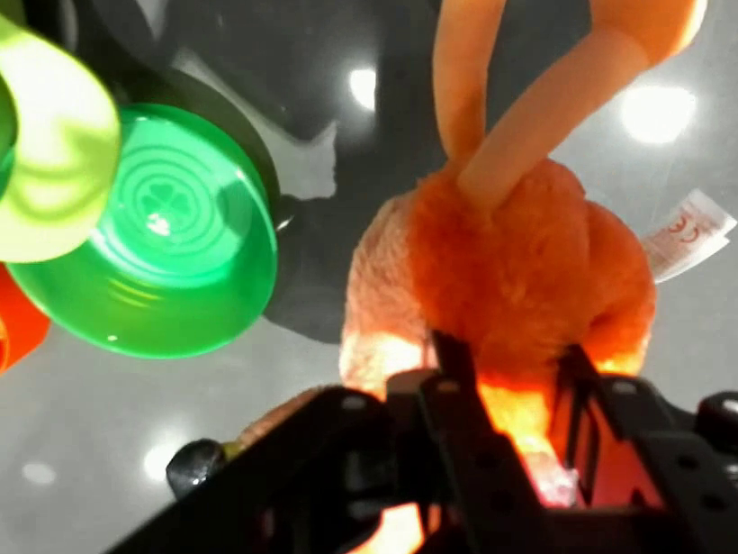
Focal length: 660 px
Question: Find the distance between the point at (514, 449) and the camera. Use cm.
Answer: about 9.9 cm

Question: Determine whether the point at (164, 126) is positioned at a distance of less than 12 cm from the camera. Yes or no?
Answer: no

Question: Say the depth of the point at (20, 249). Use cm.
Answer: about 24.9 cm

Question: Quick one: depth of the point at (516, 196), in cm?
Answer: about 15.3 cm

